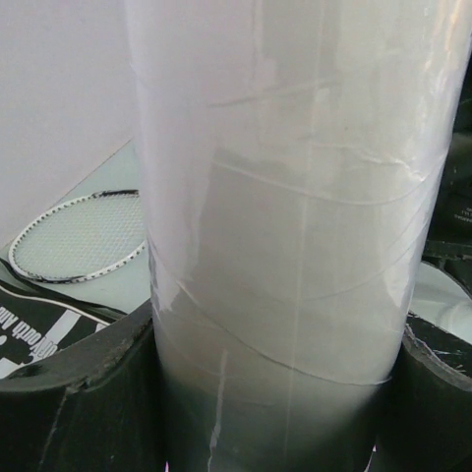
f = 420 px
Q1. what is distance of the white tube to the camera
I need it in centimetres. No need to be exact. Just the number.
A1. 6

